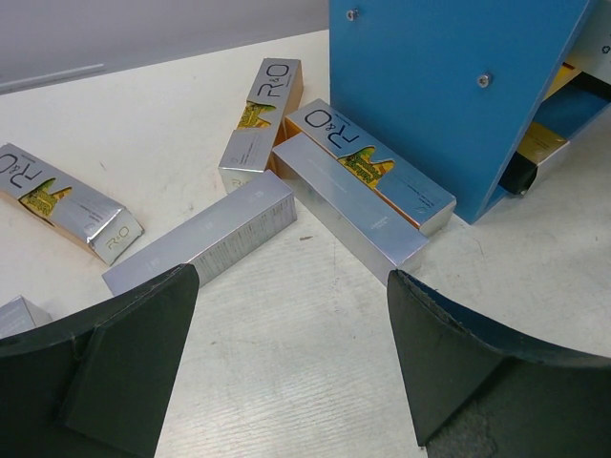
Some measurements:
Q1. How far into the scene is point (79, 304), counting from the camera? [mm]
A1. Depth: 330 millimetres.

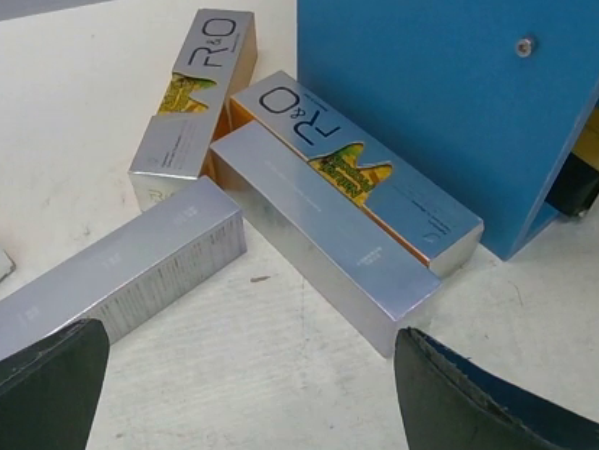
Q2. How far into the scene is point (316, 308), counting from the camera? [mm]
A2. Depth: 341 millimetres.

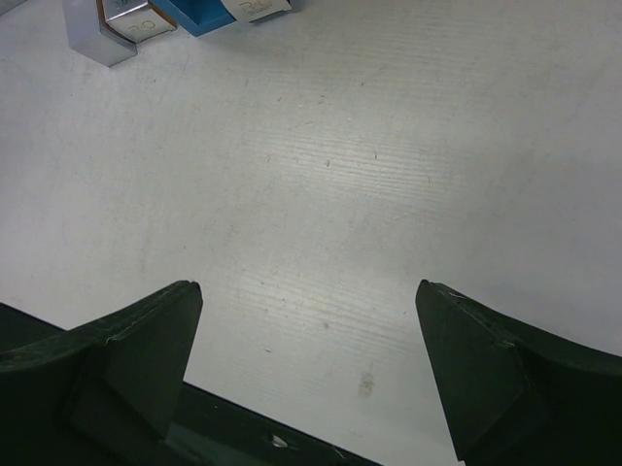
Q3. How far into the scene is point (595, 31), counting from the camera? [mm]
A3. Depth: 253 millimetres.

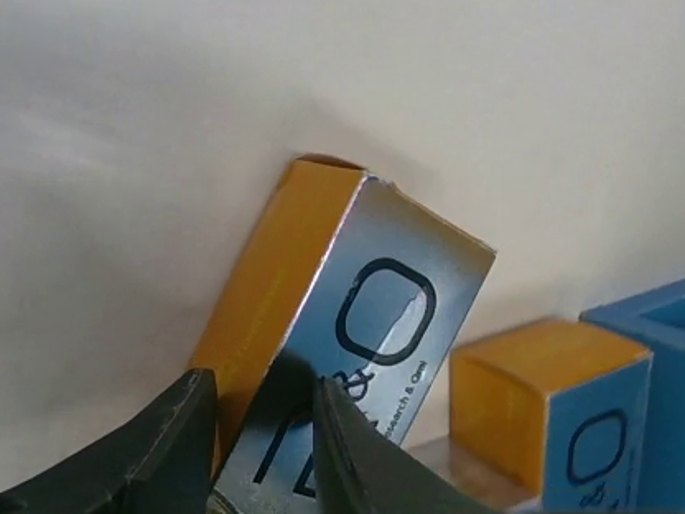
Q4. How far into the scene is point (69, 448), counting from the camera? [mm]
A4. Depth: 158 millimetres.

